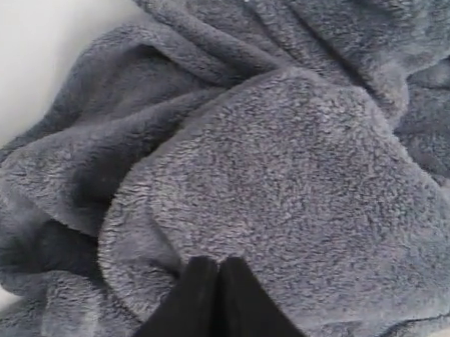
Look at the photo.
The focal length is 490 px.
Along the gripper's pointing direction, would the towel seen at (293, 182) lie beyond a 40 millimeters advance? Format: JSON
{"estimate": true}
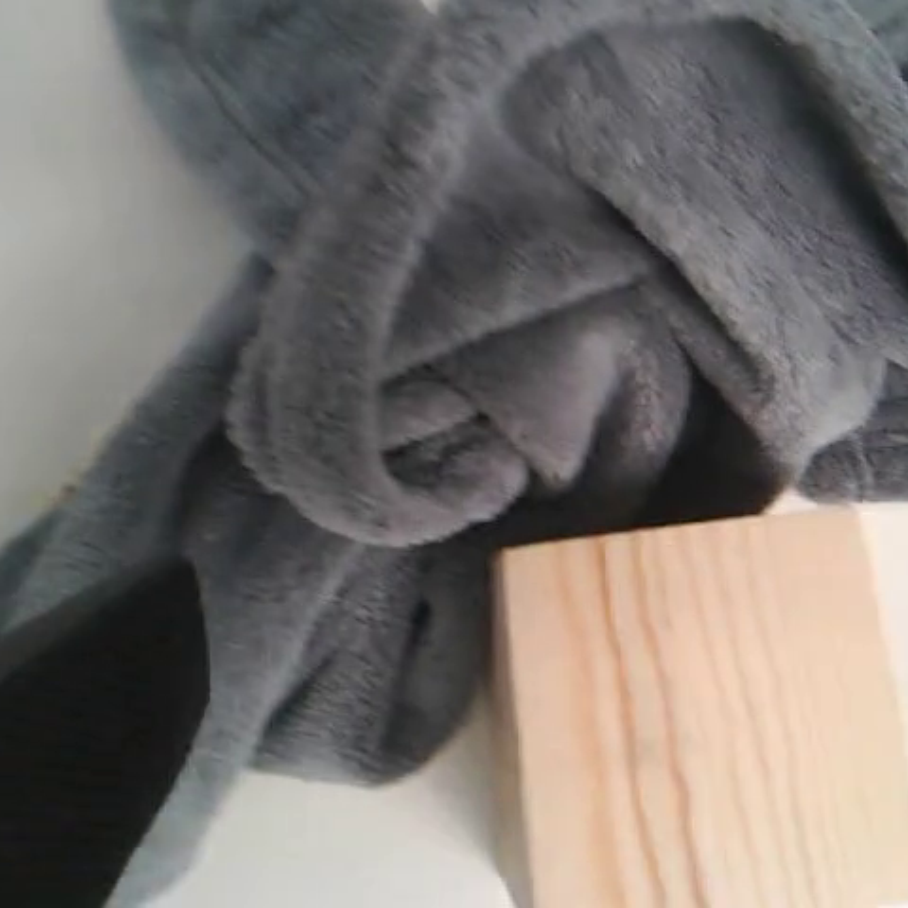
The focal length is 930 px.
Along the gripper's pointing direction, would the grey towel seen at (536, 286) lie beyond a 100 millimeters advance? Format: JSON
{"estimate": false}
